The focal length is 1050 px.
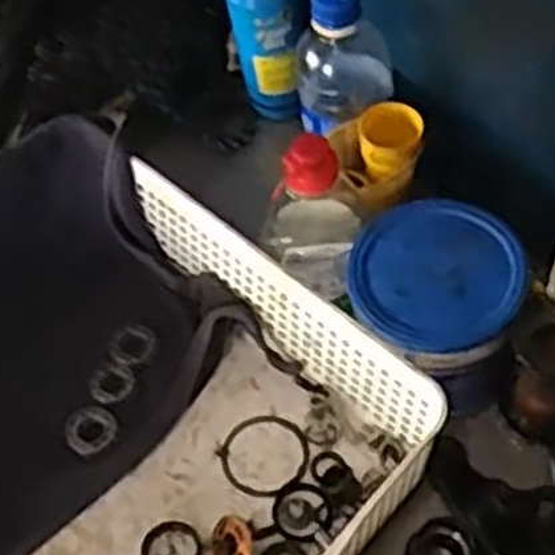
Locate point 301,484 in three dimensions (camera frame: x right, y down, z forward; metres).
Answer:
(0.014, 0.122, 0.631)

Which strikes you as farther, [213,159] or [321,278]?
[213,159]

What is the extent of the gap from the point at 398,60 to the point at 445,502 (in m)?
0.286

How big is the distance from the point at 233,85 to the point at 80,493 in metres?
0.326

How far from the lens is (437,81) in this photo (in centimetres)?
68.5

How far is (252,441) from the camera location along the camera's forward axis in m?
0.654

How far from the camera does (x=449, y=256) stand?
61.0 cm

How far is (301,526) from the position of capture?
2.020ft

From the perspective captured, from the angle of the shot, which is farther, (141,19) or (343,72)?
(141,19)

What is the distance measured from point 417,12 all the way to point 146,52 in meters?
0.228

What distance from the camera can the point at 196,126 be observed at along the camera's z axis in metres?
0.777

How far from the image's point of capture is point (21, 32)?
528 millimetres

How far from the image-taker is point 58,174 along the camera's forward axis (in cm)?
69.9

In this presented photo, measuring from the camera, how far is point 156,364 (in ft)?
2.235

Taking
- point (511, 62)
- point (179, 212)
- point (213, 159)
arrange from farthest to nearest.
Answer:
point (213, 159) → point (179, 212) → point (511, 62)

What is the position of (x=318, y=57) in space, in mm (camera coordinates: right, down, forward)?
(26, -142, 672)

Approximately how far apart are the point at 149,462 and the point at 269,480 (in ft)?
0.241

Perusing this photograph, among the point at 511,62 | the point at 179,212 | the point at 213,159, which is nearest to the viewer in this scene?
the point at 511,62

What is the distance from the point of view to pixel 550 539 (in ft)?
1.925

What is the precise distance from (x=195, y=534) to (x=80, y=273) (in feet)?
0.634

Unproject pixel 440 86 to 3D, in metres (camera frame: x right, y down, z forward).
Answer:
(0.108, -0.126, 0.686)

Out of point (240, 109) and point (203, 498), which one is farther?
point (240, 109)

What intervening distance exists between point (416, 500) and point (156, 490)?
15.4cm
